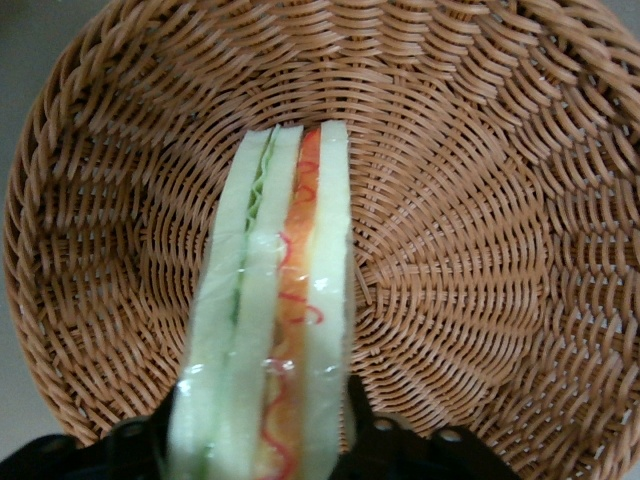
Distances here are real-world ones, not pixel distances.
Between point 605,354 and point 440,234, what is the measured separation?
91 mm

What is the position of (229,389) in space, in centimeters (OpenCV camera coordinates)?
(-2.7, 4.1, 11.0)

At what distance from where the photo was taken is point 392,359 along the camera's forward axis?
0.685ft

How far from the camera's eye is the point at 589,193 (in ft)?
0.550

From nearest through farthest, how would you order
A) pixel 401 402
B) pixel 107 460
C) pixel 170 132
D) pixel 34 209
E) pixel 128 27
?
pixel 107 460 → pixel 128 27 → pixel 34 209 → pixel 170 132 → pixel 401 402

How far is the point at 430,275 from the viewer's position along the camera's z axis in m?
0.197

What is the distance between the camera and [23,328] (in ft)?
0.572

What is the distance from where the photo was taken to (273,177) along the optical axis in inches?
5.89

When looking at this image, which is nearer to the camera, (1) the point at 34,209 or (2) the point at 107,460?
(2) the point at 107,460

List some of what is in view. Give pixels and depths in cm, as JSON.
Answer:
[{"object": "basket", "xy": [480, 251], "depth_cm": 19.3}]

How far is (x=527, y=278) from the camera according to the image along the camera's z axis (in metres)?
0.195

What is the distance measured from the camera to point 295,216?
13.7 centimetres

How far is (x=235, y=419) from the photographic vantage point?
0.107 meters

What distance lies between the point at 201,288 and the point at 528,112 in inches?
6.02

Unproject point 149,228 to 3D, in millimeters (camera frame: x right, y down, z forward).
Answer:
(-89, -8, 198)

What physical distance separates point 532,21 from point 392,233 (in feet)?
0.336

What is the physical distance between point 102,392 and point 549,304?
231 mm

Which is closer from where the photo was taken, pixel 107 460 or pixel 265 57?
pixel 107 460
